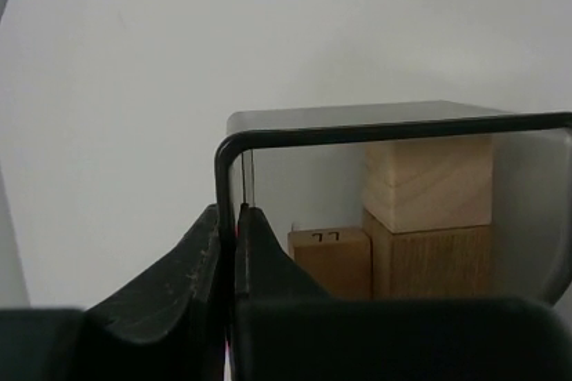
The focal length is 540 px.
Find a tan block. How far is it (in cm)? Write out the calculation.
Pixel: (424, 182)
Endpoints: (364, 189), (491, 180)
Apparent span = √((491 - 364)² + (189 - 180)²) = 127 px
True span ≈ 3.1 cm
Depth = focal length · true span / apparent span = 540 · 3.1 / 127 = 13.2 cm
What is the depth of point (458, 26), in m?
0.185
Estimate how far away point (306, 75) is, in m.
0.243
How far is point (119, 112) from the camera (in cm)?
38.6
